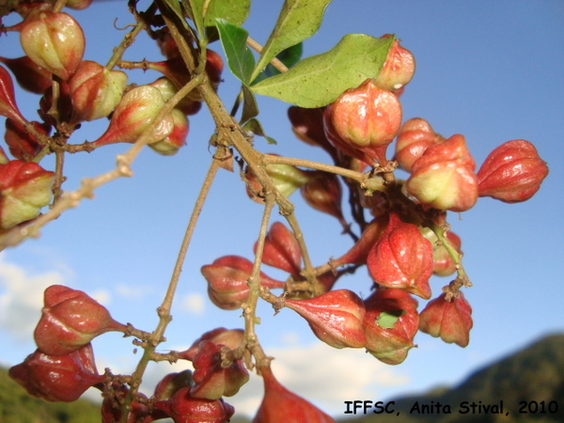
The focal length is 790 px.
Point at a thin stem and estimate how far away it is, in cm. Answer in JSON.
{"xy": [170, 293], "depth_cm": 16.7}
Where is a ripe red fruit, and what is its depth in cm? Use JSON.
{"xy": [57, 374], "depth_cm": 17.1}
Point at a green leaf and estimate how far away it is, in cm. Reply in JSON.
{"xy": [328, 71], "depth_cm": 17.2}
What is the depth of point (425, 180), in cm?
15.8
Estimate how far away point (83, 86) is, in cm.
17.3
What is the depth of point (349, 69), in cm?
17.1
